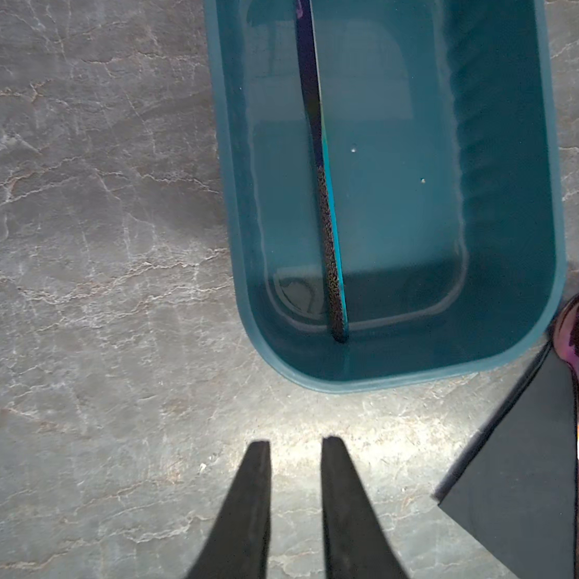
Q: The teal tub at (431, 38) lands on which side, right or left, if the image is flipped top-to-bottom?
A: right
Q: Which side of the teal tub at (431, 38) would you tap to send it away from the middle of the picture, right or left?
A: left
